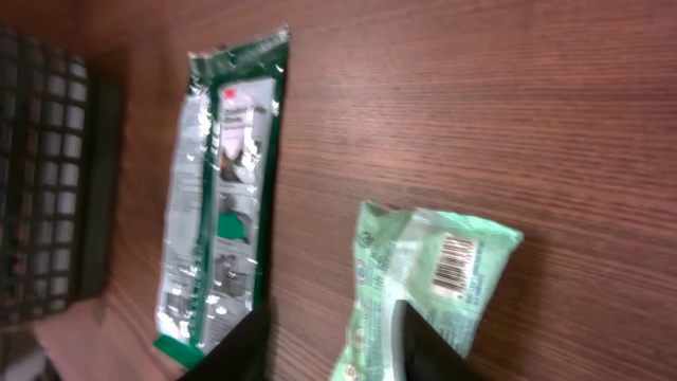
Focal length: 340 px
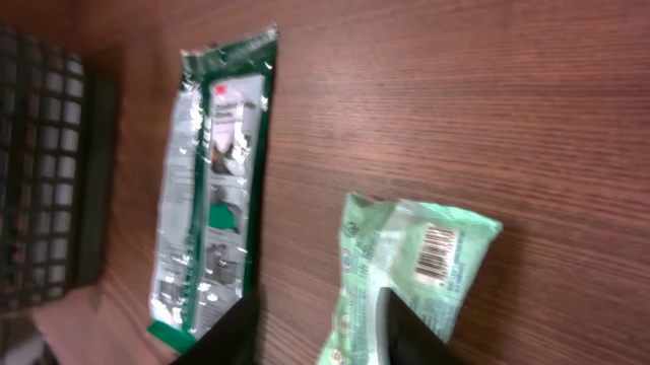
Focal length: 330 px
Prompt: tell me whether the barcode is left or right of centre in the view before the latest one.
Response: Right.

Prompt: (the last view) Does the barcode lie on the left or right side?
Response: Right.

